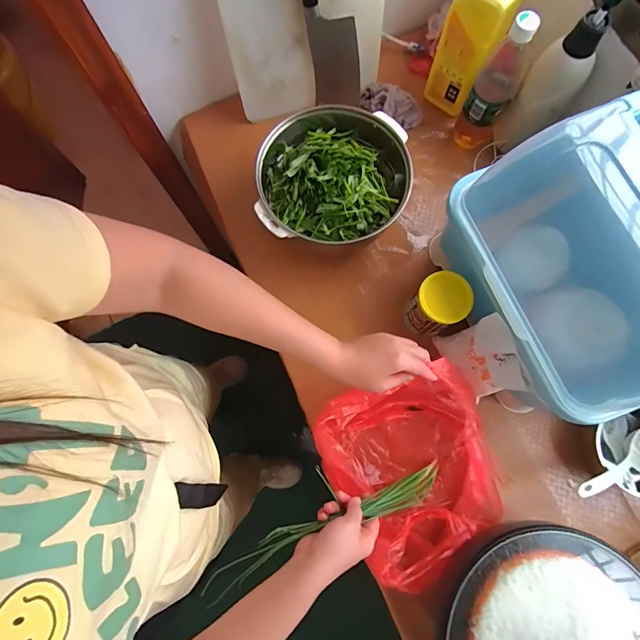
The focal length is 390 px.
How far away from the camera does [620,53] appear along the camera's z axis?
0.54 m

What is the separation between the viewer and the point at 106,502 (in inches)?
9.18

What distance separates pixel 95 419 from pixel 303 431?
1157 mm

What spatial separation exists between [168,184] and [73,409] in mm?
768

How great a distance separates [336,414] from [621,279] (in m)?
0.45

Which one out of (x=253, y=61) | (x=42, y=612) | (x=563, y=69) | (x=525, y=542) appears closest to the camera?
(x=42, y=612)

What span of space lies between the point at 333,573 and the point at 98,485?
293 millimetres

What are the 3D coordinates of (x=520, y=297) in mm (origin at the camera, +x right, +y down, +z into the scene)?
(331, -37, 638)

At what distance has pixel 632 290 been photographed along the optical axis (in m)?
0.54

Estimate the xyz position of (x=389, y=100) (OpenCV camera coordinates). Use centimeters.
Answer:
(13.2, -41.3, 73.0)

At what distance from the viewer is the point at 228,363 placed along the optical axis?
4.515 feet

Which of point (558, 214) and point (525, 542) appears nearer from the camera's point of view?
point (525, 542)

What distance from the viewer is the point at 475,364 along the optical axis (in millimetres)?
571

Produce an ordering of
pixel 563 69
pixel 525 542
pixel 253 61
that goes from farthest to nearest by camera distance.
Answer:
1. pixel 253 61
2. pixel 563 69
3. pixel 525 542

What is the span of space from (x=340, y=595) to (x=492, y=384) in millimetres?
1124

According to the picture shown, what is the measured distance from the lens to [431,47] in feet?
2.48

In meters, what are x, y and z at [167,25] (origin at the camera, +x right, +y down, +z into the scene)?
(-0.273, -0.525, 0.690)

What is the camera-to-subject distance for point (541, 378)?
473 millimetres

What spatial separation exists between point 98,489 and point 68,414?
0.05 meters

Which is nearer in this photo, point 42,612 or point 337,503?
point 42,612

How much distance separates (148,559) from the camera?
0.936 feet

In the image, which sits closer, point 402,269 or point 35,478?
point 35,478

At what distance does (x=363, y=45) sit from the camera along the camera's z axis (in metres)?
0.67
